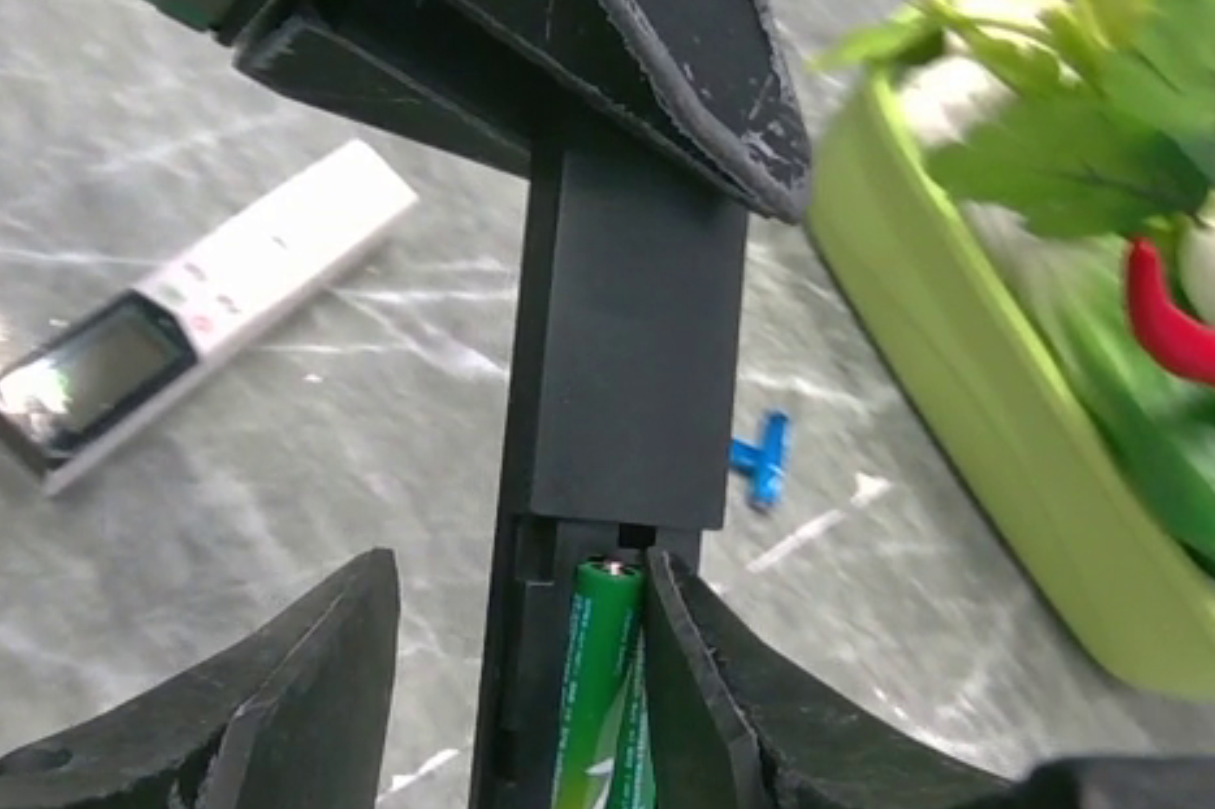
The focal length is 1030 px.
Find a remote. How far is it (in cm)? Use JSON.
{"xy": [76, 396], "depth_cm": 26.7}
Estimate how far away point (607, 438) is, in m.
0.143
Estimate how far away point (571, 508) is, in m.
0.139
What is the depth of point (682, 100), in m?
0.134
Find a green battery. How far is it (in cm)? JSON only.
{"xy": [610, 583], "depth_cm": 13.9}
